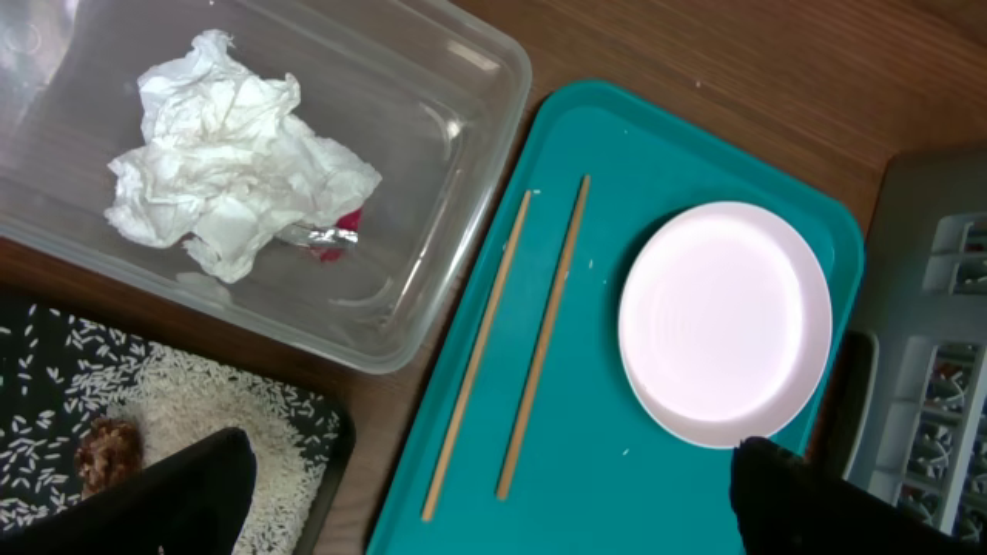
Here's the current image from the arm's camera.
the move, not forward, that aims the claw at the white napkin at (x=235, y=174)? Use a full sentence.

Depth aside, aligning with the white napkin at (x=235, y=174) needs a move of 14.2 cm left and 0.4 cm up.

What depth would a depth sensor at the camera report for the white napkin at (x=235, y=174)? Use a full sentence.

The picture puts the white napkin at (x=235, y=174) at a depth of 27.2 cm.

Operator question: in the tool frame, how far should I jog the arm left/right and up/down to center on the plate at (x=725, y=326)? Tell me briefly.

Move 18.4 cm right and 13.7 cm down.

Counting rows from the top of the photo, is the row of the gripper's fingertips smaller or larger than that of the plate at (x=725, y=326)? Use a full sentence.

The row number is larger for the gripper's fingertips.

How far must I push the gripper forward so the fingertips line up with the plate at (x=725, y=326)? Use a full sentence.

Depth-wise, along the approach, the plate at (x=725, y=326) lies in front of the fingers by 27.3 cm.

